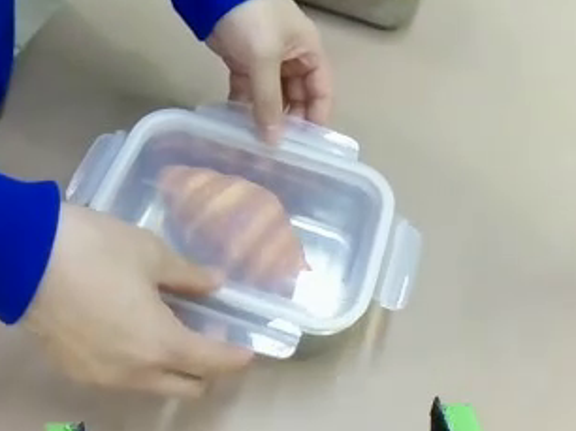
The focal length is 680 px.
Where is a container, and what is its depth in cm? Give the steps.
Pixel: (307, 187)
Endpoints: (157, 113), (355, 322)
Apparent span = √((355 - 157)² + (322 - 113)²) = 288 px
True span ≈ 20.3 cm
Depth = focal length · true span / apparent span = 680 · 20.3 / 288 = 47.9 cm
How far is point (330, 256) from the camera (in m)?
0.50
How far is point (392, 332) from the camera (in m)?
0.48
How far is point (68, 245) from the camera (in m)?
0.33
